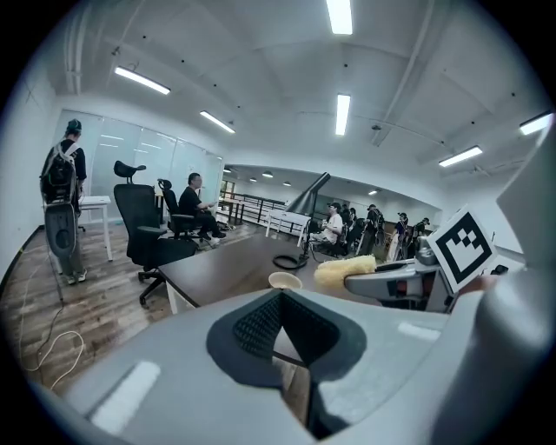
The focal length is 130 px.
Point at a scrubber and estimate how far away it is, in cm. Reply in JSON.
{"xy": [345, 271], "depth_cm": 18.0}
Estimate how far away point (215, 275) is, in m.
0.43
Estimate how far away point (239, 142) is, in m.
4.21
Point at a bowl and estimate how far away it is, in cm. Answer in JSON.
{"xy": [284, 281], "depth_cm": 46.2}
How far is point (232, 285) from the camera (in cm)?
40.6
